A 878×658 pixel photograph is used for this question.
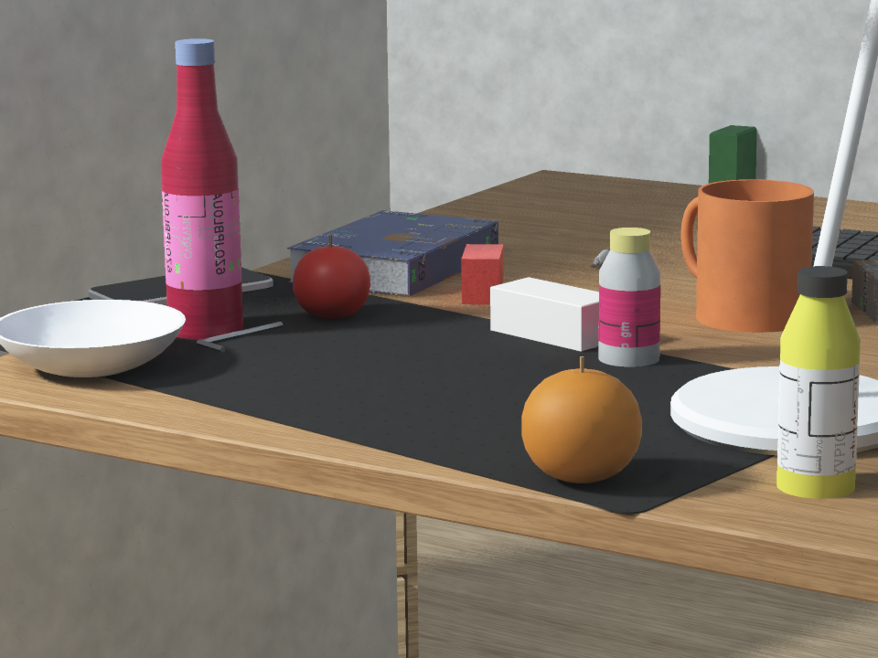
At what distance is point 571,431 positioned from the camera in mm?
1392

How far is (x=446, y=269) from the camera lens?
1.97 meters

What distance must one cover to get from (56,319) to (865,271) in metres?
0.65

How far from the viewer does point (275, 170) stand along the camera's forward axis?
2388 millimetres

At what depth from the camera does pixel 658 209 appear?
2251 mm

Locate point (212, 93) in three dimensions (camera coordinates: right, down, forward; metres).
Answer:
(-0.176, -0.183, 1.755)

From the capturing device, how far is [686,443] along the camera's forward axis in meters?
1.51

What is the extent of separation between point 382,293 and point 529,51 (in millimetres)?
2312

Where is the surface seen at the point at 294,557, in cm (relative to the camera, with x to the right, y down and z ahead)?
(-16.1, 25.3, 251.0)

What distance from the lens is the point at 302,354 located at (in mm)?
1736

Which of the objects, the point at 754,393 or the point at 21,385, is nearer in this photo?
the point at 754,393

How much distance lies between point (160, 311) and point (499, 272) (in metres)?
0.30

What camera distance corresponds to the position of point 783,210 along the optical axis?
176.5 centimetres

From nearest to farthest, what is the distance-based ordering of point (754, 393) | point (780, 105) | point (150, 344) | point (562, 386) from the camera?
point (562, 386) → point (754, 393) → point (150, 344) → point (780, 105)

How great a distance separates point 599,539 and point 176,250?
0.52m

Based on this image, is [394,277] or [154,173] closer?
[394,277]

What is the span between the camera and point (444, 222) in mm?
2049
